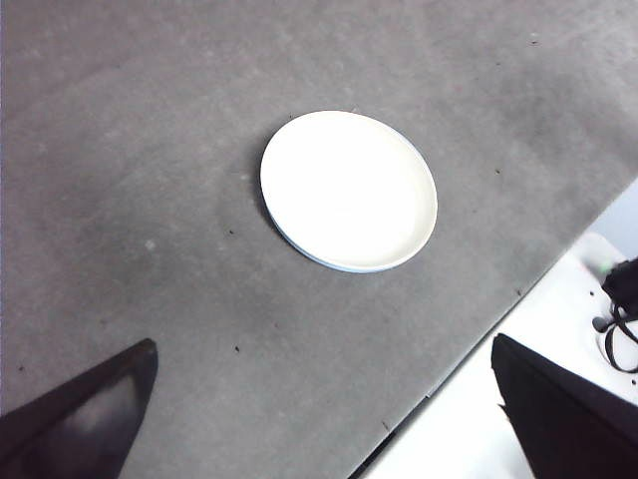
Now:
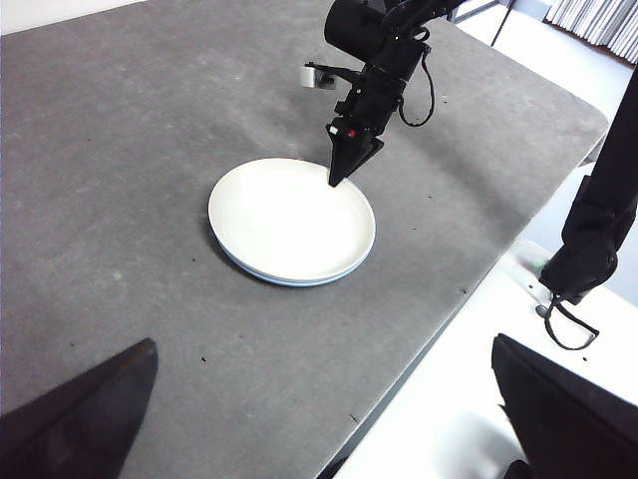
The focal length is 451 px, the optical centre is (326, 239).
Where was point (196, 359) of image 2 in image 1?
[230, 348]
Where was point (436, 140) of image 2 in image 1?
[515, 95]
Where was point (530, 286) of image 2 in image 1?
[592, 294]
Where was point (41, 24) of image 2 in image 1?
out of view
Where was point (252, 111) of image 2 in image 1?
[306, 39]
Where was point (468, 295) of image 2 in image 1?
[520, 298]
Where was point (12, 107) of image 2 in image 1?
[32, 15]
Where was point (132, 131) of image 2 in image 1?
[167, 57]
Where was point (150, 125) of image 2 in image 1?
[187, 51]
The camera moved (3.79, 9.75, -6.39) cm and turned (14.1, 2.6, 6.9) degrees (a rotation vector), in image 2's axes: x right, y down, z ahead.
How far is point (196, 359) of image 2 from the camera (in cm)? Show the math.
In image 1: (230, 348)
Lens distortion: small
Without the rotation = (230, 348) rotated by (-14.1, -2.6, -6.9) degrees = (220, 491)
Shift in y = 491 - 359 = 132 px
Pixels from centre = 491 - 239 = 252 px
Depth = (focal length · move down - pixels from centre · move ahead) / shift = (451 · 9.75 - 252 · (-6.39)) / 132 = (4397.25 - (-1610.28)) / 132 = 6007.53 / 132 = 45.5 cm
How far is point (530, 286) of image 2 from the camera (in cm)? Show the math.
In image 1: (592, 294)
Lens distortion: small
Without the rotation = (592, 294) rotated by (-14.1, -2.6, -6.9) degrees = (590, 376)
Shift in y = 376 - 286 = 90 px
Pixels from centre = 376 - 239 = 137 px
Depth = (focal length · move down - pixels from centre · move ahead) / shift = (451 · 9.75 - 137 · (-6.39)) / 90 = (4397.25 - (-875.43)) / 90 = 5272.68 / 90 = 58.6 cm
